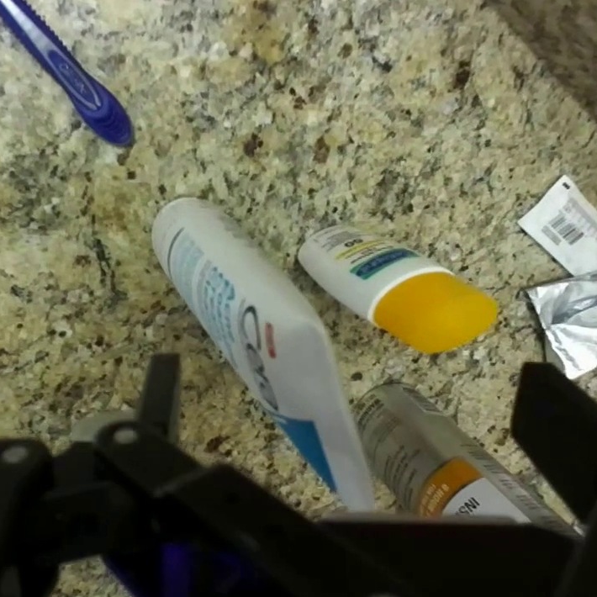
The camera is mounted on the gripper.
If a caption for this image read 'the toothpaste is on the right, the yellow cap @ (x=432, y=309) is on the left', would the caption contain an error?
yes
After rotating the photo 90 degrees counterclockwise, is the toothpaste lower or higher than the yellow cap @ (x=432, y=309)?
lower
